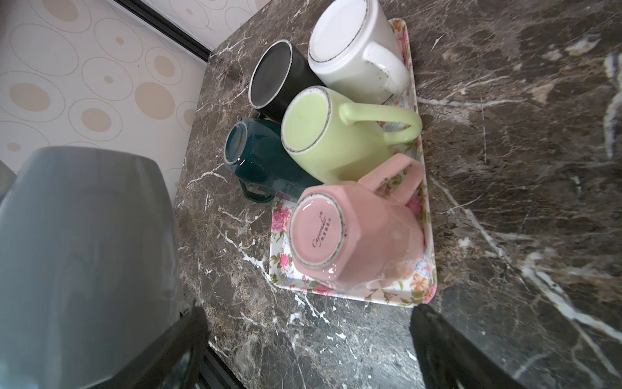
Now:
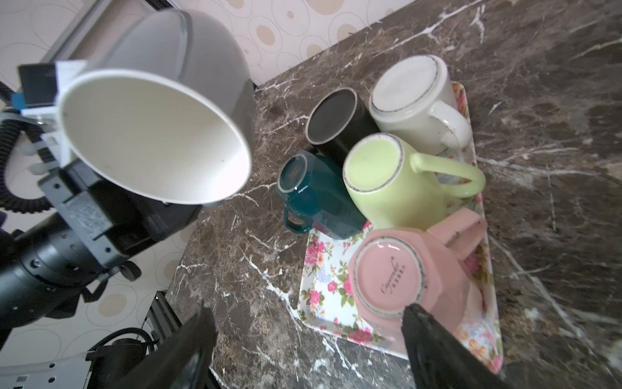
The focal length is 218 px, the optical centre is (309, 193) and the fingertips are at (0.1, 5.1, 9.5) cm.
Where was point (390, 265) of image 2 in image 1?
[319, 220]
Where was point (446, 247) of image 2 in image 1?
[375, 194]
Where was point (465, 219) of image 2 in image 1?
[396, 164]
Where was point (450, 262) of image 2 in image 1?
[374, 207]
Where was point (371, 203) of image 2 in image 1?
[310, 162]
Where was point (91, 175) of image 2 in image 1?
out of view
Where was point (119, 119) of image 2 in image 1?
out of view
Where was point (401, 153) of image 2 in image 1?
[329, 105]
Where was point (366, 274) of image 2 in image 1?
[299, 232]
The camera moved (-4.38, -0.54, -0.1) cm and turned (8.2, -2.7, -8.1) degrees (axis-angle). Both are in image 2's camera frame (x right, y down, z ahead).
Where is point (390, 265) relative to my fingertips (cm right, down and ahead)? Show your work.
Match in image 1: (319, 220)
Lens distortion: small
Corrected for the turn = (319, 220) rotated by (-8.2, 2.7, 8.1) degrees = (323, 254)
Shift in x = 323 − 390 = -67 px
Pixels from centre = 323 − 309 = 14 px
Depth = (focal length × move right − pixels from centre × move ahead) ÷ shift = (218 × (-4.38) − 14 × (-0.1)) ÷ (-67) = (-954.84 − (-1.4)) ÷ (-67) = -953.44 ÷ (-67) = 14.2 cm
Right of the camera ≈ 5.3 cm
Down from the camera ≈ 4.4 cm
From the fingertips = (right, down, depth) − fingertips = (5.3, 4.4, 14.2) − (0.1, 5.1, 9.5) = (5.2, -0.7, 4.7) cm
Between the fingers? no
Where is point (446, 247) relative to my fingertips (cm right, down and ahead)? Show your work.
Match in image 1: (375, 194)
Lens distortion: small
Corrected for the turn = (375, 194) rotated by (-8.2, 2.7, 8.1) degrees = (384, 236)
Shift in x = 384 − 446 = -62 px
Pixels from centre = 384 − 309 = 75 px
Depth = (focal length × move right − pixels from centre × move ahead) ÷ shift = (218 × (-4.38) − 75 × (-0.1)) ÷ (-62) = (-954.84 − (-7.5)) ÷ (-62) = -947.34 ÷ (-62) = 15.3 cm
Right of the camera ≈ 9.7 cm
Down from the camera ≈ 3.6 cm
From the fingertips = (right, down, depth) − fingertips = (9.7, 3.6, 15.3) − (0.1, 5.1, 9.5) = (9.6, -1.5, 5.8) cm
Between the fingers? no
